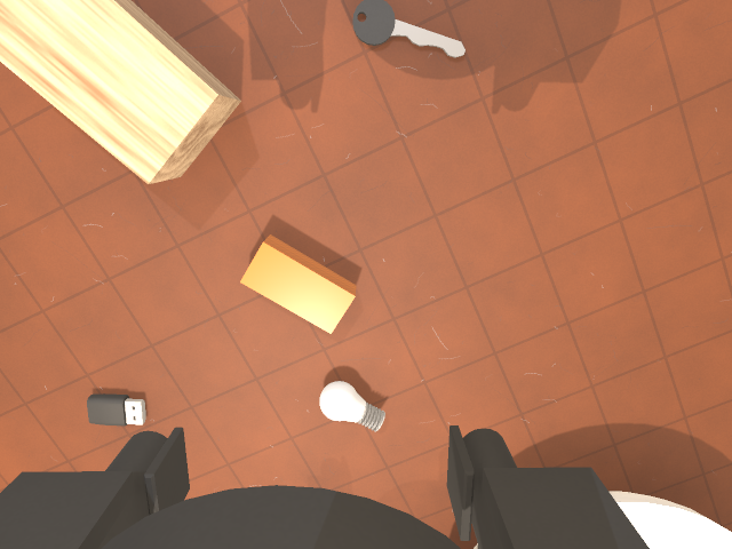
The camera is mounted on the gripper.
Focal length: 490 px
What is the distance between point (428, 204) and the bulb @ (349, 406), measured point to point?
approximately 0.109 metres
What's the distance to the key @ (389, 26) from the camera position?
approximately 0.213 metres
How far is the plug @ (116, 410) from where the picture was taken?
approximately 0.260 metres
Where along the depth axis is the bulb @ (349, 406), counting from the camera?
approximately 0.247 metres
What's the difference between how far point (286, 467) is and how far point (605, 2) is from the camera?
approximately 0.066 metres
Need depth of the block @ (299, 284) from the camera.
approximately 0.230 metres
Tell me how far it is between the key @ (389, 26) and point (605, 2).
approximately 0.095 metres
